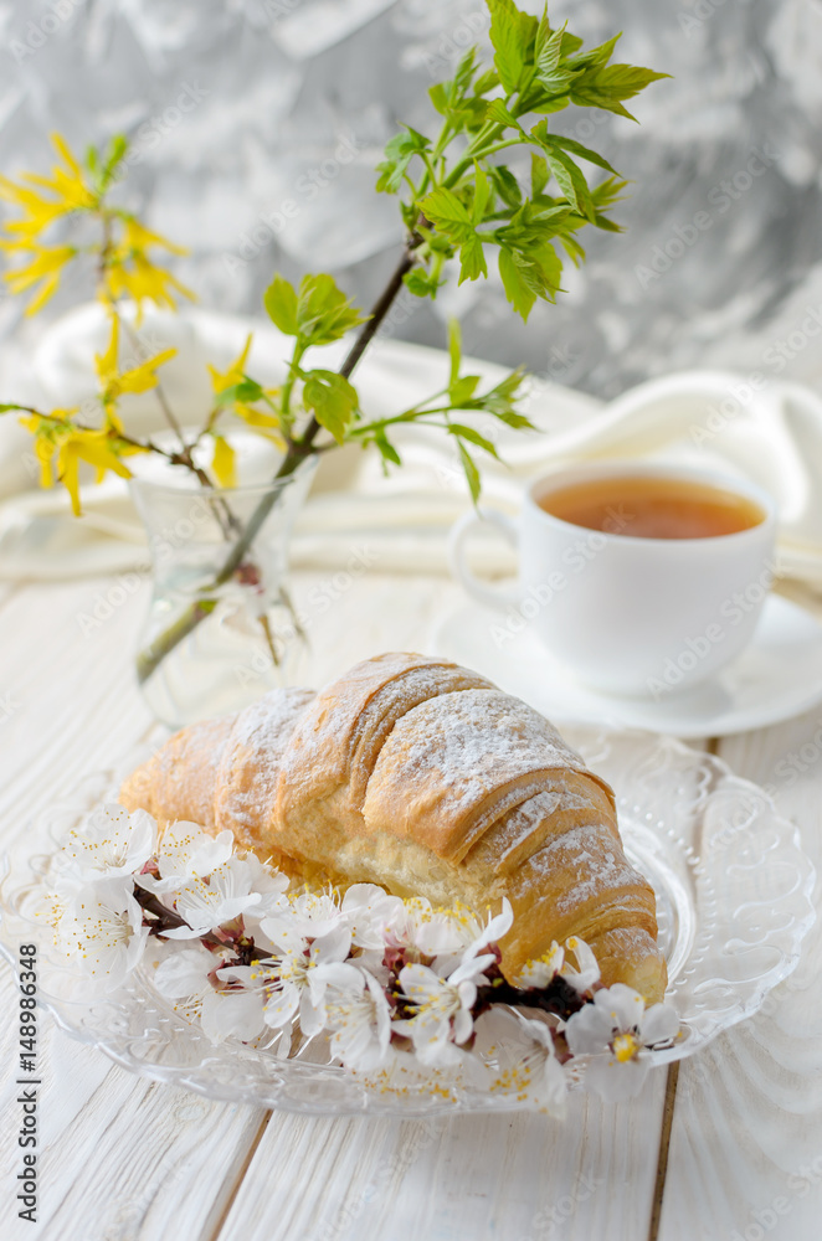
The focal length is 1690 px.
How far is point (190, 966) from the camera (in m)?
0.420
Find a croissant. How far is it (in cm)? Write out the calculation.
Pixel: (422, 807)
Edge pixels: (184, 729), (650, 885)
Apparent size = sqrt((650 - 184)^2 + (885 - 729)^2) = 491 px
Actual size: about 12.8 cm
Distance = focal length * actual size / apparent size = 1690 * 12.8 / 491 = 44.1 cm
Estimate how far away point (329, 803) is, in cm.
44.4
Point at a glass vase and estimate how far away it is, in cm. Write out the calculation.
Pixel: (217, 595)
Edge pixels: (200, 719), (232, 488)
Apparent size = sqrt((232 - 200)^2 + (719 - 488)^2) = 233 px
Actual size: about 7.7 cm
Distance = focal length * actual size / apparent size = 1690 * 7.7 / 233 = 55.8 cm
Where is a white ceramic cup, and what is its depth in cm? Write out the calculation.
Pixel: (630, 586)
Edge pixels: (451, 566), (764, 601)
Apparent size = sqrt((764 - 451)^2 + (601 - 566)^2) = 315 px
Actual size: about 10.7 cm
Distance = focal length * actual size / apparent size = 1690 * 10.7 / 315 = 57.4 cm
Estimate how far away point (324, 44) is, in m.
0.828
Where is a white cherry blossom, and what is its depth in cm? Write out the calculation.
Pixel: (618, 1039)
Edge pixels: (596, 1091), (638, 993)
Apparent size = sqrt((638 - 596)^2 + (1091 - 993)^2) = 107 px
Actual size: about 2.5 cm
Distance = focal length * actual size / apparent size = 1690 * 2.5 / 107 = 39.5 cm
